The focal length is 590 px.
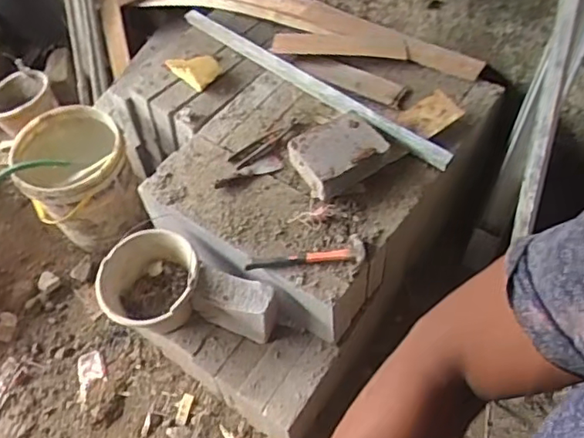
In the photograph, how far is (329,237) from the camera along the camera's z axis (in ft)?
4.39

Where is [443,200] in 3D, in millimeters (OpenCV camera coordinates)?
(378, -47, 1458)

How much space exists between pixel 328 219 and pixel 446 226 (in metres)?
0.35

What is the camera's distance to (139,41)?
2.21 m

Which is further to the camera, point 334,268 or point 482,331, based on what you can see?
point 334,268

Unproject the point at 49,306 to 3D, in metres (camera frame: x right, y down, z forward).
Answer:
(-0.724, 0.262, 1.751)

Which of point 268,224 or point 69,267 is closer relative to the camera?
point 268,224

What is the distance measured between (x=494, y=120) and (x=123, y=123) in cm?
105.0

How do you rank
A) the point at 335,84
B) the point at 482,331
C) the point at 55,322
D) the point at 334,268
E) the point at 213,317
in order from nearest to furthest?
the point at 482,331
the point at 334,268
the point at 213,317
the point at 335,84
the point at 55,322

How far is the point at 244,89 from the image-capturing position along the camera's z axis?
5.380ft

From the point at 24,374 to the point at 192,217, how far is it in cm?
70.9

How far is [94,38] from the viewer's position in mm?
2019

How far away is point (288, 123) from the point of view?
5.043ft

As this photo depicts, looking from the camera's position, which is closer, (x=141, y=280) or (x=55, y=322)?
(x=141, y=280)

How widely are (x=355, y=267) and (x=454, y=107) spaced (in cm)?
51.6

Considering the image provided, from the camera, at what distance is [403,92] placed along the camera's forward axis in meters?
1.58

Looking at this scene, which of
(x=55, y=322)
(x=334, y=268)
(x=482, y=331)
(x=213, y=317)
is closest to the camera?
(x=482, y=331)

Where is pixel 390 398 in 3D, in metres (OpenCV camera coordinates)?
(0.071, 0.128, 0.419)

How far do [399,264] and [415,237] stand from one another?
0.08 m

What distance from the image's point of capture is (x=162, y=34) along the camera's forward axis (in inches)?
80.32

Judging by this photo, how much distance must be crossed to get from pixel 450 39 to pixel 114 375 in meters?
1.31

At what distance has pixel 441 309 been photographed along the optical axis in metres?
0.44

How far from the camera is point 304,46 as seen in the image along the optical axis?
5.436 ft
